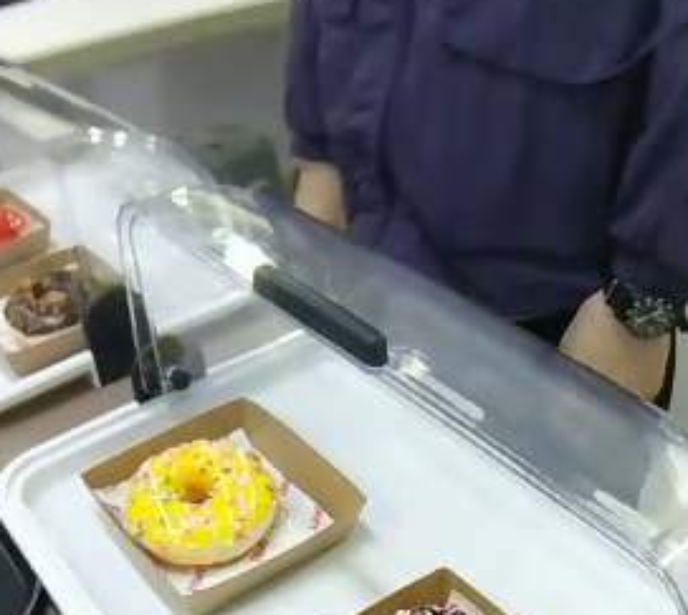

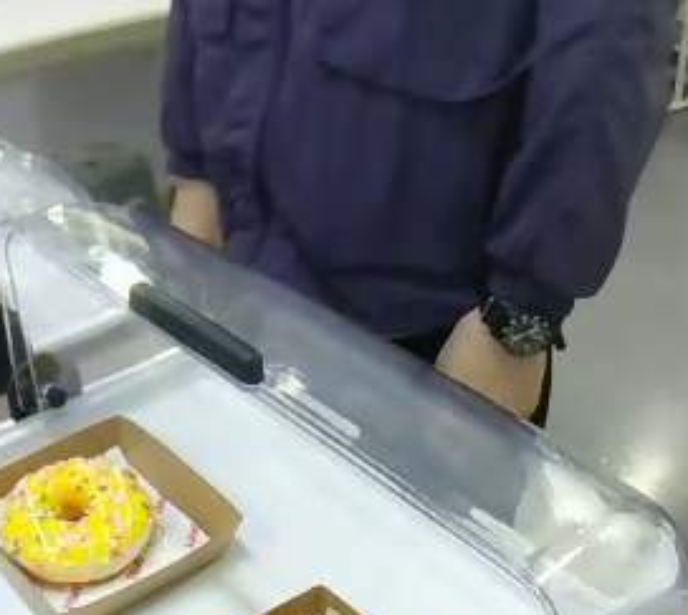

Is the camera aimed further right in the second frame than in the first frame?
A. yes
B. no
A.
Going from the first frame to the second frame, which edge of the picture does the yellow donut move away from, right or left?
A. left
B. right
B.
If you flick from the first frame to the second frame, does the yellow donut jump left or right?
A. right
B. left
B.
